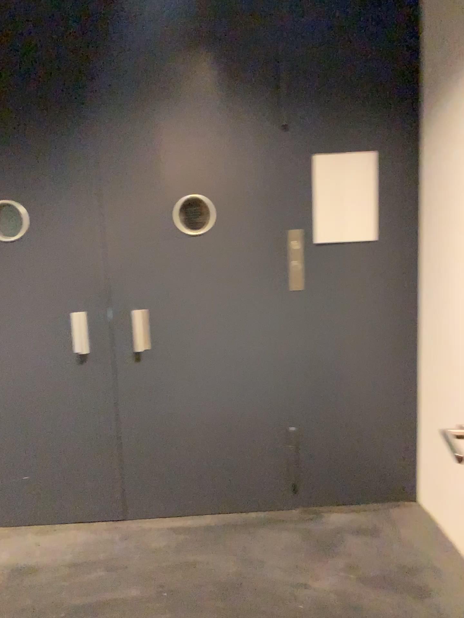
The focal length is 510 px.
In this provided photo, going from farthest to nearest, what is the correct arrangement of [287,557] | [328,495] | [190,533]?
[328,495] > [190,533] > [287,557]

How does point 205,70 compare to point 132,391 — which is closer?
point 205,70

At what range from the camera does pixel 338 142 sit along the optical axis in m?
2.28

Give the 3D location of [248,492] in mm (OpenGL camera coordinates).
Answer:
(79, -924, -2564)

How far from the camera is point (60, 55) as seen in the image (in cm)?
216

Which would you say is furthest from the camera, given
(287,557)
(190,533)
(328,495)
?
(328,495)

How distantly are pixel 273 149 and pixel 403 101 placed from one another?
0.61 meters

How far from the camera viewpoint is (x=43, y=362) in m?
2.40

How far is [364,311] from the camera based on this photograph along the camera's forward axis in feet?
7.99

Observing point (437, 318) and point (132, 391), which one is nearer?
point (437, 318)

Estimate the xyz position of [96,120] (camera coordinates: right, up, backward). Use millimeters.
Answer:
(-593, 812, -2238)

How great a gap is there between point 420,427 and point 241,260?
1194mm

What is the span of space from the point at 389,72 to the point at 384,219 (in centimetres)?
63

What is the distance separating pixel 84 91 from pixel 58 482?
5.96 ft

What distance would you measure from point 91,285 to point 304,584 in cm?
155

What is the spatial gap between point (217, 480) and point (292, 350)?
2.47ft

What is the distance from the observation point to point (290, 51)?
2.21 metres

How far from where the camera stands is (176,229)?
2336 mm

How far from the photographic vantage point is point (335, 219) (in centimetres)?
235

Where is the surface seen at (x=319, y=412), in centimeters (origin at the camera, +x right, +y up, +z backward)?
(42, -52, -251)

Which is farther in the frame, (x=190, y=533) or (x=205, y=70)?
(x=190, y=533)

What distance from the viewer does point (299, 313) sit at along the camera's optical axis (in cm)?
243

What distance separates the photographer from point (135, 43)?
2.19m
